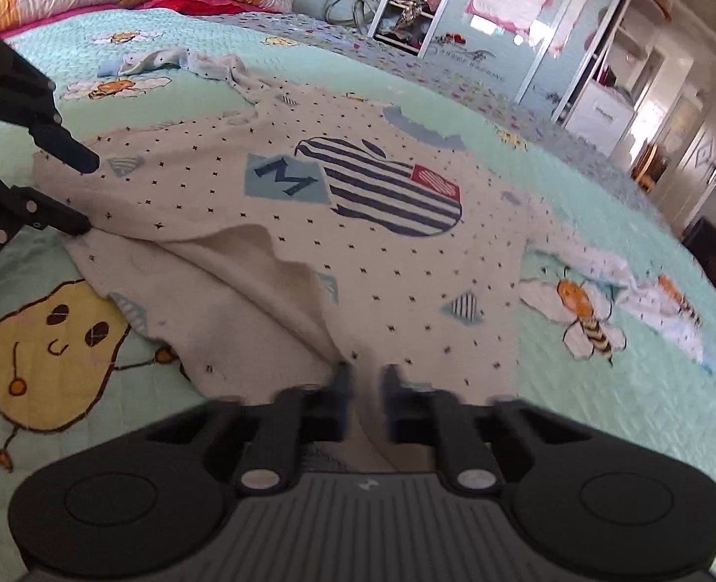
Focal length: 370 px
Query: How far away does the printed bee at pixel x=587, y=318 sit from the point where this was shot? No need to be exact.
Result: Roughly 11 inches
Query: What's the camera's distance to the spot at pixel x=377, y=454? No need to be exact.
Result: Roughly 5 inches
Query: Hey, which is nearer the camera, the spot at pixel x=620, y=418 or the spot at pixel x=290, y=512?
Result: The spot at pixel x=290, y=512
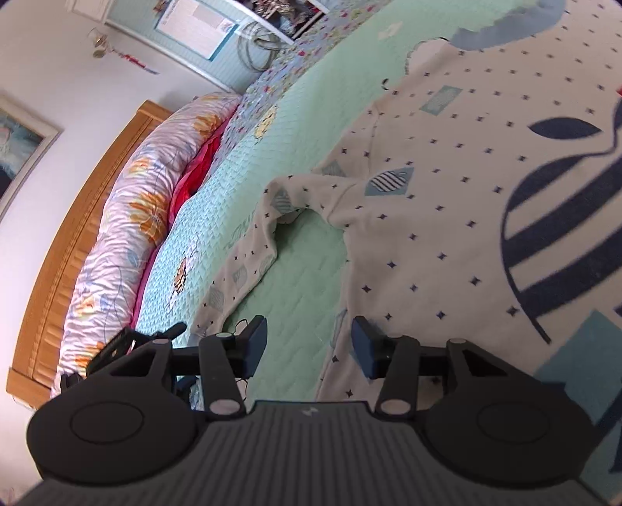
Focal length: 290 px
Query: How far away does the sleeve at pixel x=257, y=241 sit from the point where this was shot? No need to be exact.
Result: Roughly 11 inches
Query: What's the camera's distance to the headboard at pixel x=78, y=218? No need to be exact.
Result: Roughly 41 inches
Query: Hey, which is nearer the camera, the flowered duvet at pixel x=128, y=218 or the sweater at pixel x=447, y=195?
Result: The sweater
